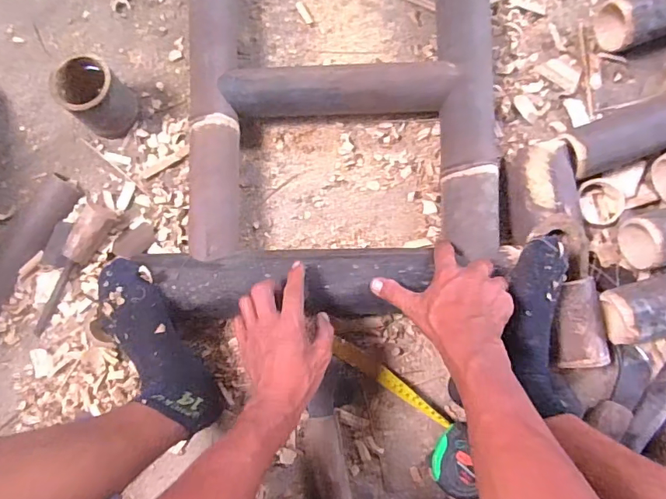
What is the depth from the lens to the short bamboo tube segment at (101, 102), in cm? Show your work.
Edges: (60, 66), (133, 128)
Actual span across the line of sight ≈ 13.2 cm
Span in pixels = √((133 − 60)² + (128 − 66)²) = 96 px
Focal length ≈ 460 px
Distance from the camera = focal length × actual span / span in pixels = 460 × 13.2 / 96 = 63.2 cm
